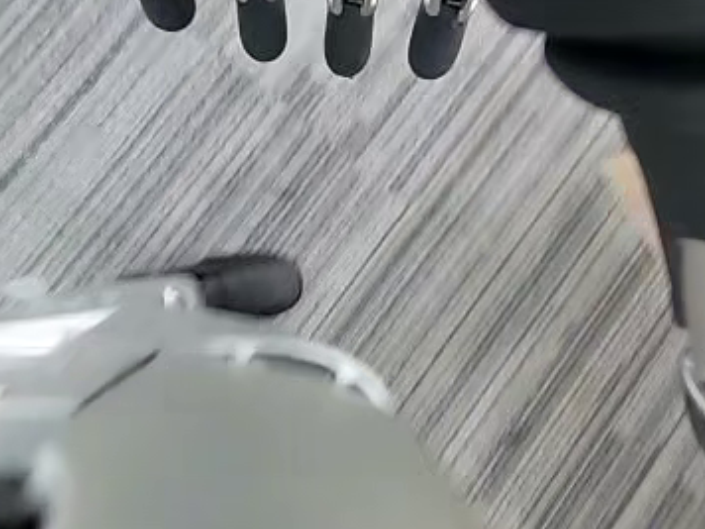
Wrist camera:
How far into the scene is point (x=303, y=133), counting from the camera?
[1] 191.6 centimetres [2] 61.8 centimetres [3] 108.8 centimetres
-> 2
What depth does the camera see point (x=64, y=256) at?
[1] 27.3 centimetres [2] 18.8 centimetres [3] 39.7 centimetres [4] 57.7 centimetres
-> 4
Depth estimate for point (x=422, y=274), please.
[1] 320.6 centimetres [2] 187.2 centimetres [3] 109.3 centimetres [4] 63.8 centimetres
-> 4
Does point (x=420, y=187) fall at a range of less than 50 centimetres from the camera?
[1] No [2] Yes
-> 1
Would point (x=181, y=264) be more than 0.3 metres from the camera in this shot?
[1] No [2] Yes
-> 2
